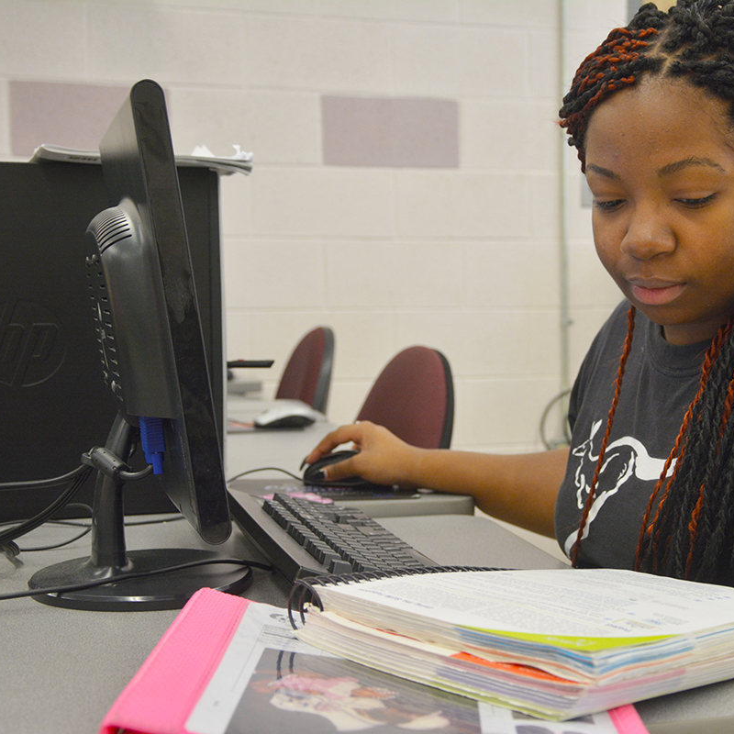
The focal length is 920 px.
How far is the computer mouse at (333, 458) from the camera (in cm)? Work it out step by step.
Endpoints: (303, 481), (364, 480)
True size ≈ 8.7 cm
Apparent size = √((364 − 303)² + (481 − 480)²) = 61 px
Distance from the camera = focal length × true size / apparent size = 920 × 8.7 / 61 = 131.2 cm
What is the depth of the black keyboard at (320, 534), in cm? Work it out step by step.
Endpoints: (235, 520), (436, 563)
True size ≈ 19.8 cm
Apparent size = √((436 − 235)² + (563 − 520)²) = 206 px
Distance from the camera = focal length × true size / apparent size = 920 × 19.8 / 206 = 88.4 cm
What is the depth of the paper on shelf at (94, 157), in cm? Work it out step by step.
Endpoints: (30, 160), (252, 160)
True size ≈ 27.4 cm
Apparent size = 252 − 30 = 222 px
Distance from the camera = focal length × true size / apparent size = 920 × 27.4 / 222 = 113.5 cm
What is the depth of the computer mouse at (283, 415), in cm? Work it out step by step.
Endpoints: (256, 417), (321, 417)
True size ≈ 14.4 cm
Apparent size = 321 − 256 = 65 px
Distance from the camera = focal length × true size / apparent size = 920 × 14.4 / 65 = 203.8 cm
